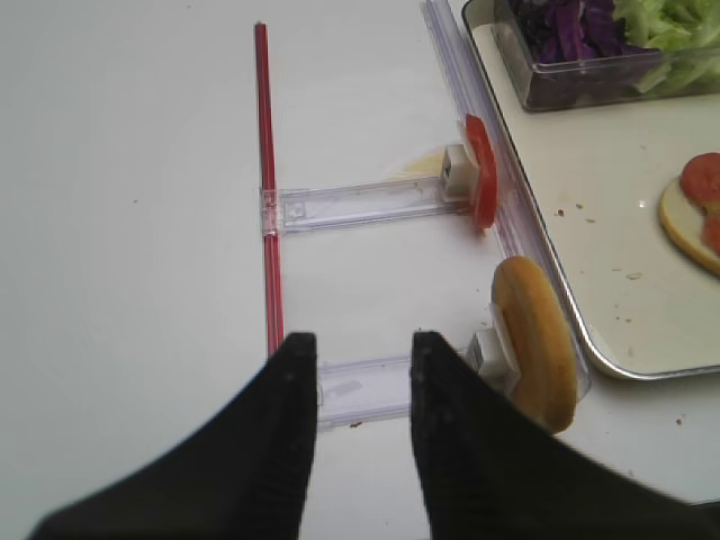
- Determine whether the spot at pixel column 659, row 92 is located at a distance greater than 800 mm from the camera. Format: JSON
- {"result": false}
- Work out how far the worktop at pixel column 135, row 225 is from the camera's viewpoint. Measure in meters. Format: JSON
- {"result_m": 0.384}
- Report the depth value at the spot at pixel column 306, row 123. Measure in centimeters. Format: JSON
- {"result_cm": 43.6}
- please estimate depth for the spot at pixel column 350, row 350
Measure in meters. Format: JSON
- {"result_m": 0.331}
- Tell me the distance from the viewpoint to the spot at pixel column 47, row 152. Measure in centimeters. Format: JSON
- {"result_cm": 42.5}
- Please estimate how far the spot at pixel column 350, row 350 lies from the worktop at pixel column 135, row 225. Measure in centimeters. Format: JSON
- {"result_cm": 17.7}
